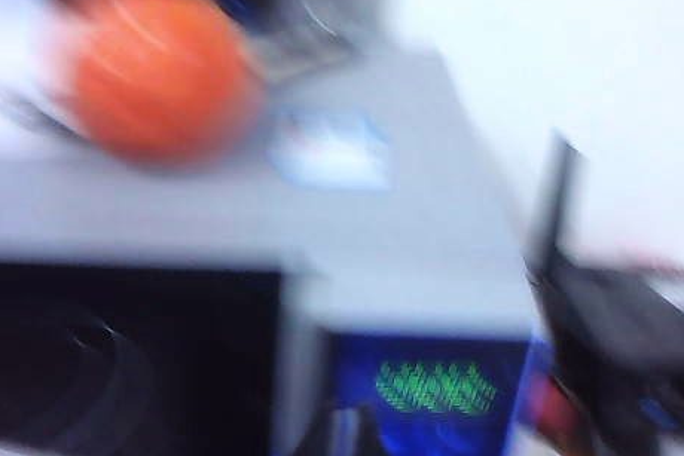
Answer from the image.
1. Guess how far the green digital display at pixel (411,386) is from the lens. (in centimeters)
22.8 cm.
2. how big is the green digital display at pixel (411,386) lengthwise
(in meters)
0.041 m.
